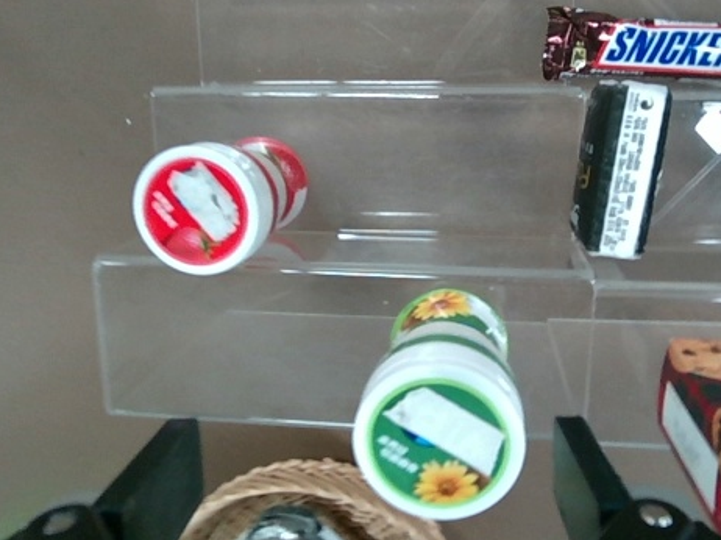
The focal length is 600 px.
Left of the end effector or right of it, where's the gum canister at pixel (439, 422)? Right.
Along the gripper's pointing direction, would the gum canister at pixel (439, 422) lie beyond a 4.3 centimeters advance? No.
